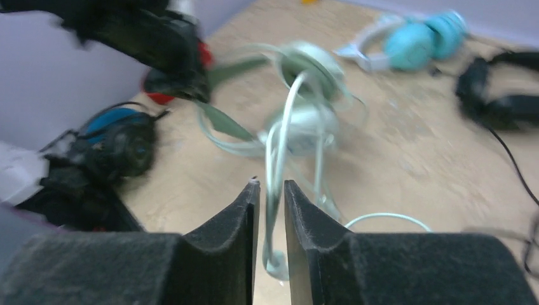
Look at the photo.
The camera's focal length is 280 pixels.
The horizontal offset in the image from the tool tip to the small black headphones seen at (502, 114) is 32.5 centimeters to the right.
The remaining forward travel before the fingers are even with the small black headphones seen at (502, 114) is 20.8 centimeters.
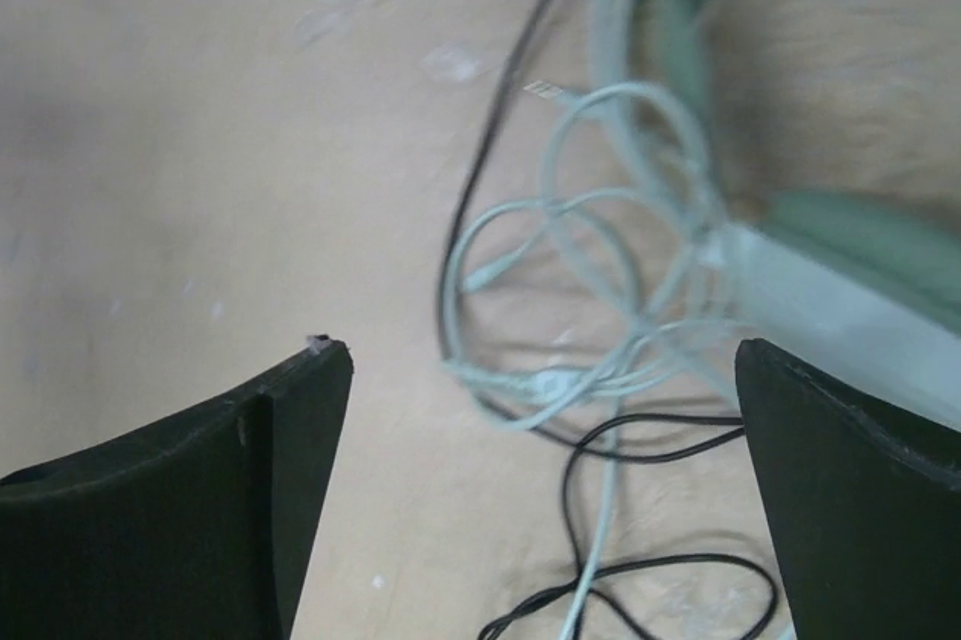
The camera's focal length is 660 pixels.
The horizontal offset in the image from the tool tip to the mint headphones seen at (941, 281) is 9.8 centimeters to the right.
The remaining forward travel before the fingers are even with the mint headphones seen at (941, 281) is 1.9 centimeters.
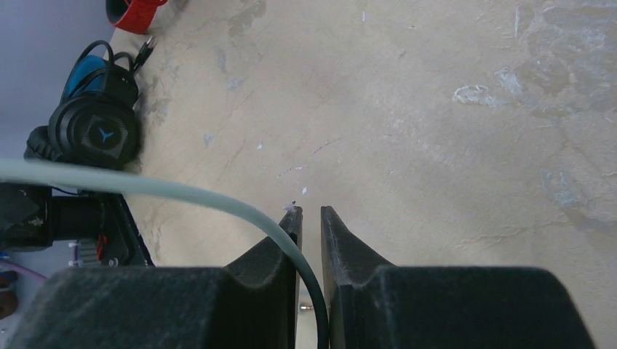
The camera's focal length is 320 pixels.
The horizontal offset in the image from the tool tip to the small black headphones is 27.8 centimeters to the left.
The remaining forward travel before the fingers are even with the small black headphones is 20.1 centimeters.
